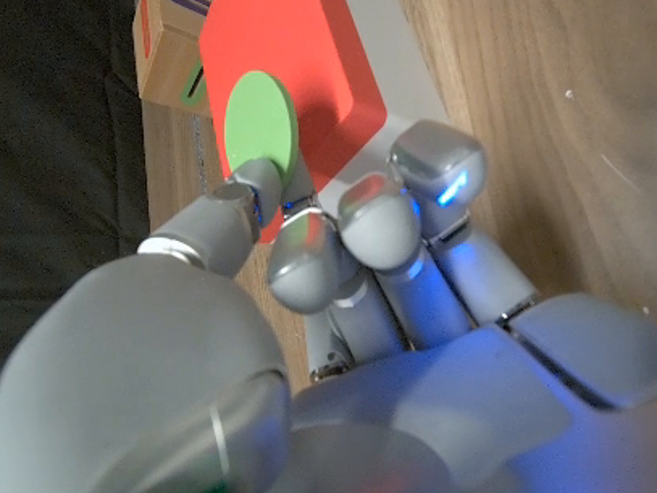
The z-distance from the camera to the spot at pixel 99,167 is 66 cm.
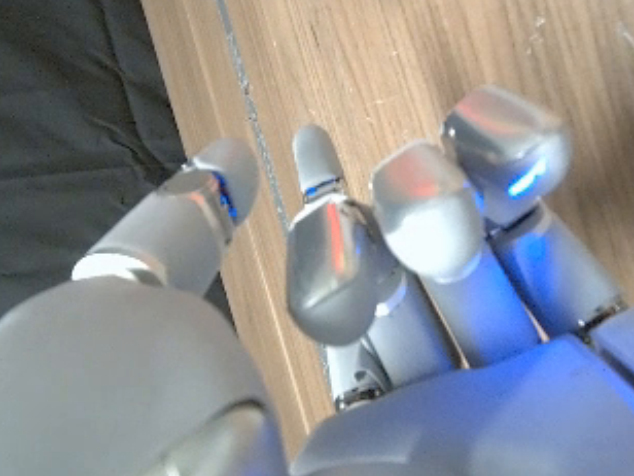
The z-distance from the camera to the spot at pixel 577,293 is 8 cm.
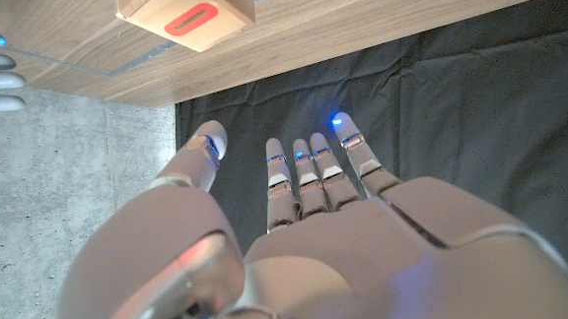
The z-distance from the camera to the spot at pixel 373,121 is 52 cm.
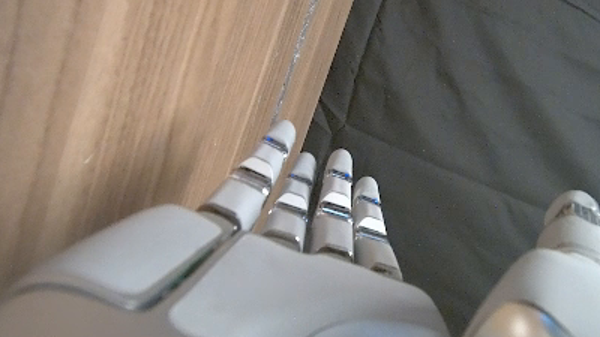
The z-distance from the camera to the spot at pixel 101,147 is 16 cm.
